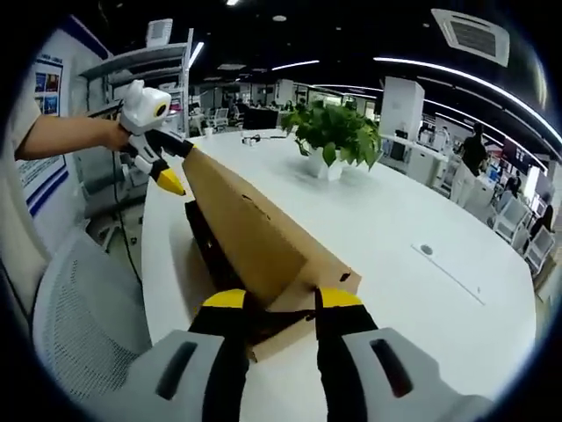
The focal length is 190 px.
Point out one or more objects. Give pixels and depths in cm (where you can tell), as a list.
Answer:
- potted plant (334, 136): 55.8 cm
- table (395, 229): 44.1 cm
- mesh chair (83, 325)
- lid (254, 233): 12.0 cm

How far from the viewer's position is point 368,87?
459.3cm

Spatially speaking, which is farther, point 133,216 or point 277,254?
point 133,216

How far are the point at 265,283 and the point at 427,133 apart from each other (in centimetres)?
585.3

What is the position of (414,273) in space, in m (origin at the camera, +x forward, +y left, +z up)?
(0.307, -0.289, -0.143)

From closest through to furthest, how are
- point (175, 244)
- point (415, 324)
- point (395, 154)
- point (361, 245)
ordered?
point (415, 324) < point (175, 244) < point (361, 245) < point (395, 154)

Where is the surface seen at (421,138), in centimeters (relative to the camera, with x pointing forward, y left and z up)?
(386.6, -393.1, 195.8)

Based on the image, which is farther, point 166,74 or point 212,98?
point 212,98

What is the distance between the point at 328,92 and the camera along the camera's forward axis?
18.095ft

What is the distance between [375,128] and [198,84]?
682.1 centimetres

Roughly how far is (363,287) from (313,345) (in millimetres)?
145

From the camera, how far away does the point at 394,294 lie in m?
0.271

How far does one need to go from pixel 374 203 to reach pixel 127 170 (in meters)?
1.770

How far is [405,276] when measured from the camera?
0.304m

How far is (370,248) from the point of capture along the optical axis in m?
0.380

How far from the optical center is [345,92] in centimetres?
530.2

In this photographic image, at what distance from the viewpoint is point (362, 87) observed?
4.715m

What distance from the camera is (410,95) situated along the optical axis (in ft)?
11.491
